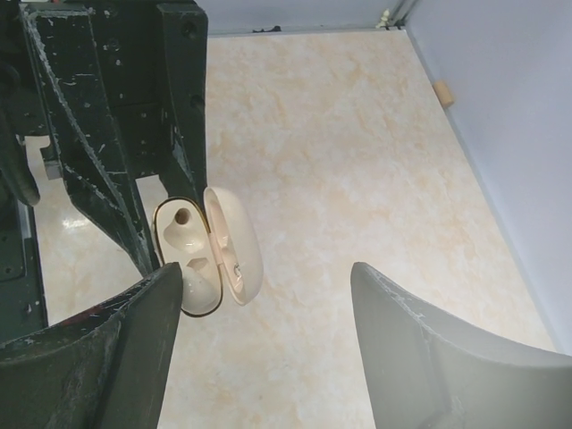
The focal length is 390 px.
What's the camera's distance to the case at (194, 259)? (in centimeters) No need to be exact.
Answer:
Around 17 cm.
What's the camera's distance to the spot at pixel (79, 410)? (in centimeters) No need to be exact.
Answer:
Around 7 cm.
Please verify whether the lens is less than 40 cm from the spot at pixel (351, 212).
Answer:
No.
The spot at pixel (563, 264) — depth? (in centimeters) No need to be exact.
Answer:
Around 62 cm.
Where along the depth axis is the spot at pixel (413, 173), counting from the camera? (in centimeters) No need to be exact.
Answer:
Around 67 cm.
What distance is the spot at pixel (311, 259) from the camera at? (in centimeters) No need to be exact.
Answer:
Around 57 cm.
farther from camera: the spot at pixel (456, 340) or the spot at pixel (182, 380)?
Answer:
The spot at pixel (182, 380).
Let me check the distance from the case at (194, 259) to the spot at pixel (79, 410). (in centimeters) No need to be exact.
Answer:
Around 10 cm.
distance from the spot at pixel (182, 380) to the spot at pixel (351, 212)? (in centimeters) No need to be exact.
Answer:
Around 34 cm.
